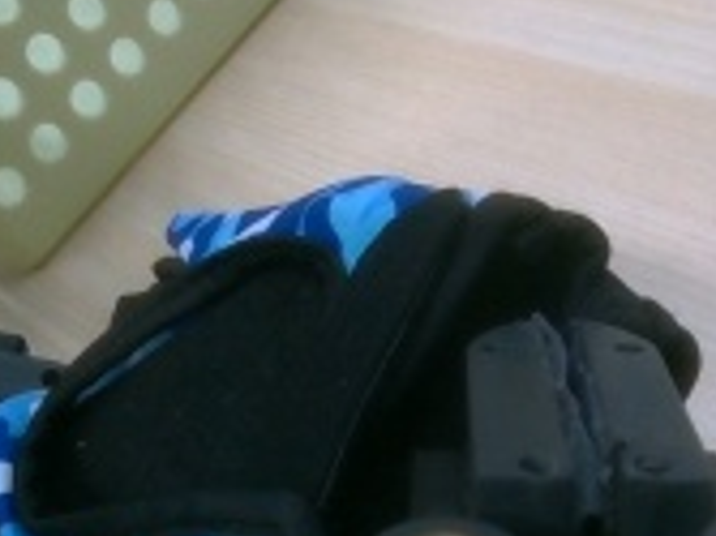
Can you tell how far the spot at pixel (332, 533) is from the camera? 84 millimetres
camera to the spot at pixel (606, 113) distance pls 193 millimetres
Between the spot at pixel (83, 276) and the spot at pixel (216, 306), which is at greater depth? The spot at pixel (83, 276)
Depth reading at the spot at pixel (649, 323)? 112 millimetres
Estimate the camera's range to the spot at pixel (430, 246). 98 millimetres
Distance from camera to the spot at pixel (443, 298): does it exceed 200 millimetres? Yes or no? No
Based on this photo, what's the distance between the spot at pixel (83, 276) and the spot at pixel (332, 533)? 177 millimetres
